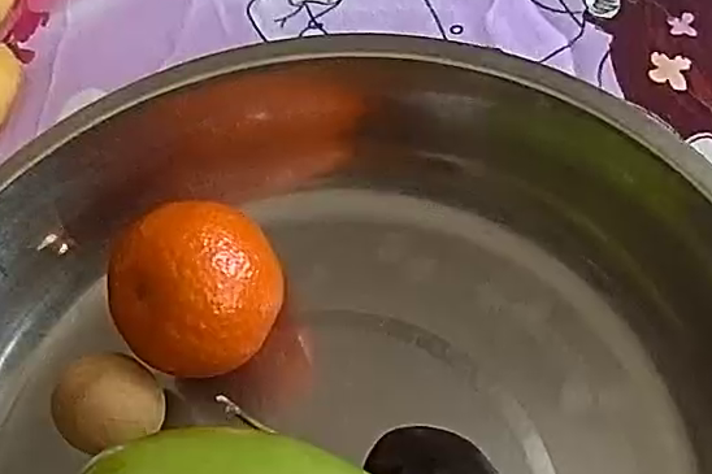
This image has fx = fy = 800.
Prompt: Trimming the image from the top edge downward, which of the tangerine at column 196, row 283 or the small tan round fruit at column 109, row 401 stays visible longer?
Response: the small tan round fruit

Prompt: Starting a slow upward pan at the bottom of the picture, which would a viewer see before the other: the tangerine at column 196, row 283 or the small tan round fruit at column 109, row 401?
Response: the small tan round fruit

